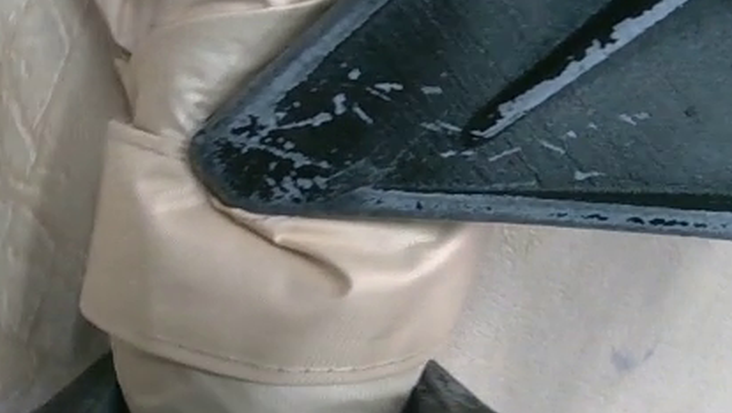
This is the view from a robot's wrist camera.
Q: Range to the spot at (135, 189)? I need it in cm.
A: Around 10 centimetres.
Q: How far is the spot at (87, 147) from where the picture was taken? I need it in cm.
A: About 13 centimetres from the camera.
Q: For this image, determine the depth of the spot at (529, 186). I need it in cm.
A: 10 centimetres or so.
Q: Quick one: depth of the spot at (48, 376)? I need it in cm.
A: It's 14 centimetres away.
Q: How far does the camera sit from the spot at (398, 281)? I need it in cm.
A: 11 centimetres from the camera.
